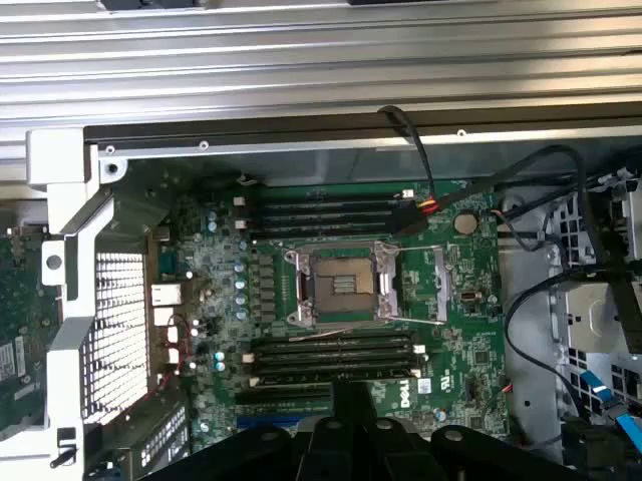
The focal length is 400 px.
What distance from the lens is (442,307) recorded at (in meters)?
0.300

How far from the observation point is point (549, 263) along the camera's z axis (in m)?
0.369

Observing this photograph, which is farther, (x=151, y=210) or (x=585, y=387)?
(x=585, y=387)

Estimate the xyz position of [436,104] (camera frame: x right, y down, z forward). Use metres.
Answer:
(0.113, -0.136, 0.381)

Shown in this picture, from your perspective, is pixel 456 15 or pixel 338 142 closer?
pixel 338 142

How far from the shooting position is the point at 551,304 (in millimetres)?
371

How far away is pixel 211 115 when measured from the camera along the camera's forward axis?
15.02 inches

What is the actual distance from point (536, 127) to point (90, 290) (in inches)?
10.26

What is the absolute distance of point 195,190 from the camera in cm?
35.6

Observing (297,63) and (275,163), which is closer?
(275,163)

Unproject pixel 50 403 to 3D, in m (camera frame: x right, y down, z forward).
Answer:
(-0.139, 0.082, 0.201)

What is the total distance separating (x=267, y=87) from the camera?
382 millimetres

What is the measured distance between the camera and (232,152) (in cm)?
20.9

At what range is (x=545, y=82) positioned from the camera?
38.2 cm

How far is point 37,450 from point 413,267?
0.392 metres

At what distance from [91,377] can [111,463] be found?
0.183ft

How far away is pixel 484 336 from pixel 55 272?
1.087 feet

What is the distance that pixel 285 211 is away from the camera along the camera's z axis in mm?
356

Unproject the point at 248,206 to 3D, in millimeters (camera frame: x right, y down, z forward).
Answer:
(-63, -34, 347)

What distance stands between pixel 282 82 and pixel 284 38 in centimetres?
4.5

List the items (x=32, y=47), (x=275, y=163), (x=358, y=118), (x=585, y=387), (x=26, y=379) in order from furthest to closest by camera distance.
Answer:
(x=32, y=47)
(x=585, y=387)
(x=26, y=379)
(x=275, y=163)
(x=358, y=118)

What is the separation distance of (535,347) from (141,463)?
1.115ft

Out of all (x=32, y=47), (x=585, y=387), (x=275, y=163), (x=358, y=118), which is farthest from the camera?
(x=32, y=47)
